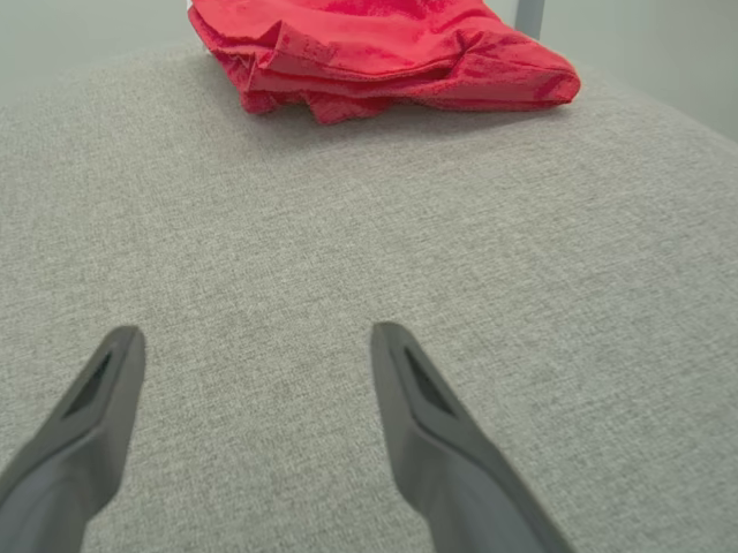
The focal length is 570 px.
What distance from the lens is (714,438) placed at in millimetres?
178

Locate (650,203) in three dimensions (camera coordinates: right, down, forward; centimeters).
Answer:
(10.7, -2.8, 25.1)

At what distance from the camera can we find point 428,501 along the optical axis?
0.274 ft

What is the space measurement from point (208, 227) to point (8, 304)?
3.30 inches

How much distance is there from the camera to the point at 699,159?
0.278 meters

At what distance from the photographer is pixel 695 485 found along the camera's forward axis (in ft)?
0.551

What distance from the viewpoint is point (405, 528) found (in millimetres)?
152

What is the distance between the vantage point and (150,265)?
0.210 m

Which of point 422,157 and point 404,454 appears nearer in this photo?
point 404,454

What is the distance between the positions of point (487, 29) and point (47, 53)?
0.614 m

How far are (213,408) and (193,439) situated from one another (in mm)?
12

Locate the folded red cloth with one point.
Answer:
(376, 35)

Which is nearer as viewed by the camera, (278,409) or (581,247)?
(278,409)

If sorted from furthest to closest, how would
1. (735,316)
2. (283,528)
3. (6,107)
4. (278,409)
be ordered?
(6,107) > (735,316) > (278,409) > (283,528)

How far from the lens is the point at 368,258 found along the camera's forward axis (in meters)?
0.219

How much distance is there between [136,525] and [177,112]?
228 millimetres

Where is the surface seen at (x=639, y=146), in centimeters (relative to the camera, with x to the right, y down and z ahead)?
(11.6, -5.7, 28.3)

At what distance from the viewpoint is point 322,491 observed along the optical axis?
155 mm
